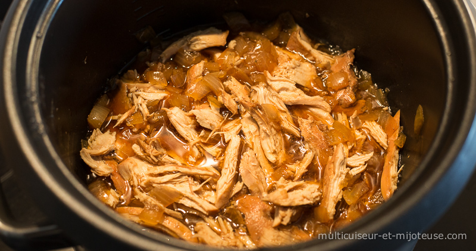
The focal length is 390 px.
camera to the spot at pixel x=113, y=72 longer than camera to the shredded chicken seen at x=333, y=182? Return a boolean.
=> true
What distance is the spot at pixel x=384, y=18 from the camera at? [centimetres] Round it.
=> I'd say 29 centimetres.
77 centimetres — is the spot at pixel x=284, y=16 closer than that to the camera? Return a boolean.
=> true
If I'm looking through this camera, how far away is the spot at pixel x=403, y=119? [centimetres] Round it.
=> I'd estimate 30 centimetres.
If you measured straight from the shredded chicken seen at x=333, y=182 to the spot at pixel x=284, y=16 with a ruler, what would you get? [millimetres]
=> Roughly 158 millimetres in a straight line.
